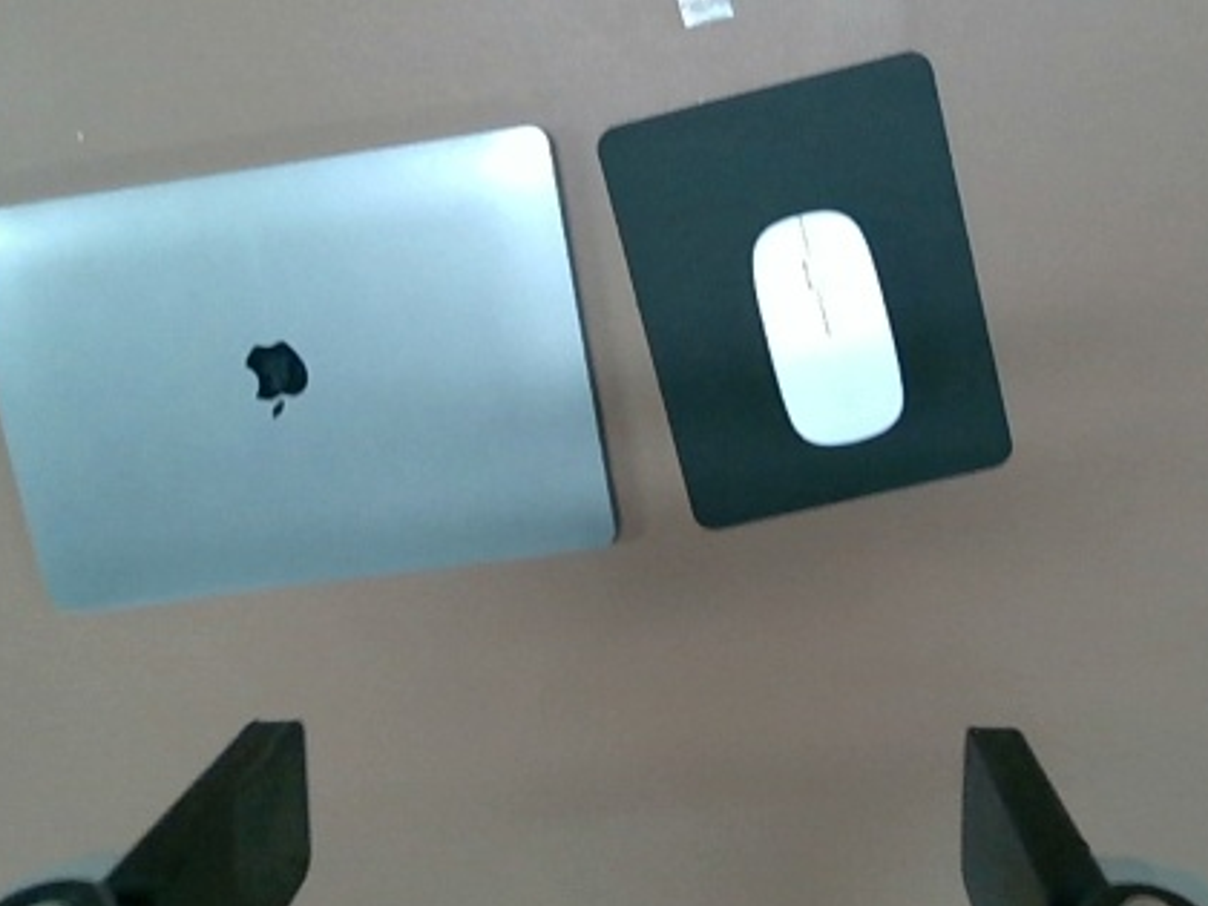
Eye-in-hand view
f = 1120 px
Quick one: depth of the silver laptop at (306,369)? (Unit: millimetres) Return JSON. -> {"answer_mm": 551}
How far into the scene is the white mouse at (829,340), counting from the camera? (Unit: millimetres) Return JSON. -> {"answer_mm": 545}
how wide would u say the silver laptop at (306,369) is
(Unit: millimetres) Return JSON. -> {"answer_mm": 209}
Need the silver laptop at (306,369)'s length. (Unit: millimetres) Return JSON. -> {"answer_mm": 301}
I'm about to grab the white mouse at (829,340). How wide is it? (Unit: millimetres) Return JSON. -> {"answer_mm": 59}
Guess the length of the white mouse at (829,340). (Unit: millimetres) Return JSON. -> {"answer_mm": 114}
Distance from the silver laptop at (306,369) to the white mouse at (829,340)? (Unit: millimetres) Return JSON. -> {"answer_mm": 259}
